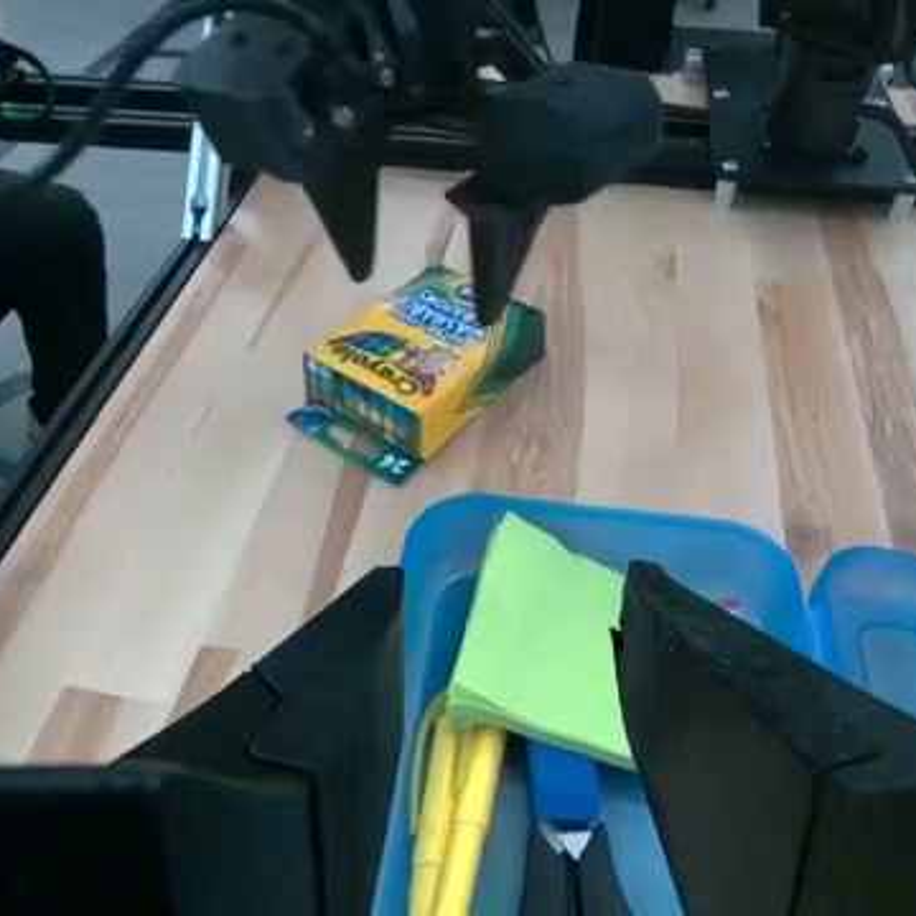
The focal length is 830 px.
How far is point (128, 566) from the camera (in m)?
0.339
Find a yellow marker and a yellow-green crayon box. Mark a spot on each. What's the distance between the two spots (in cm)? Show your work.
Yellow marker: pixel (471, 810), depth ≈ 25.5 cm
Yellow-green crayon box: pixel (410, 367), depth ≈ 36.8 cm
Difference in the image plane ≈ 15.2 cm
Depth difference = 36.8 - 25.5 = 11.3 cm
Distance = √(difference in the image plane² + depth difference²) = √(15.2² + 11.3²) = 18.9 cm
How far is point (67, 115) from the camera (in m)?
0.602
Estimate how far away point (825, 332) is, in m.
0.435
